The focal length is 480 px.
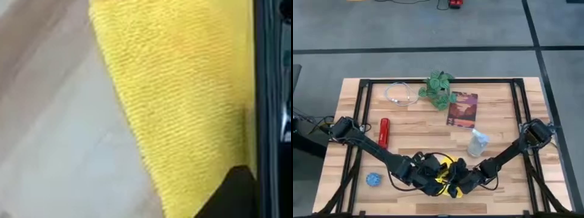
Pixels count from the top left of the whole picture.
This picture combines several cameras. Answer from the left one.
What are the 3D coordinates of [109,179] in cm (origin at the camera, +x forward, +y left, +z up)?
(22.4, 1.5, -3.2)

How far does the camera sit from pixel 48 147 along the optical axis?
228mm

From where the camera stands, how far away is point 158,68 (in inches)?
5.39

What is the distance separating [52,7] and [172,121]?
13.1 centimetres

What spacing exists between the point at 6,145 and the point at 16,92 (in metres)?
0.025

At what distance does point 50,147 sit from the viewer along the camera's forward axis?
22.8 cm

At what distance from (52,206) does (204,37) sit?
0.121 m

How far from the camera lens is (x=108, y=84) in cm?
23.5

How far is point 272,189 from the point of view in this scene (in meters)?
0.076

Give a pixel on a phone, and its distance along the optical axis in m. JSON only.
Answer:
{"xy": [288, 94], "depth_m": 0.079}

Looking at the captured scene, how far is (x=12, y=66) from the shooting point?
238mm

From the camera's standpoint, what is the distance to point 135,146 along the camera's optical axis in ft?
0.745

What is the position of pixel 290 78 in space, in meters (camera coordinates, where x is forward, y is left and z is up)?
(0.079, -0.025, 0.005)

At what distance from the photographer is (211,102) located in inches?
5.31
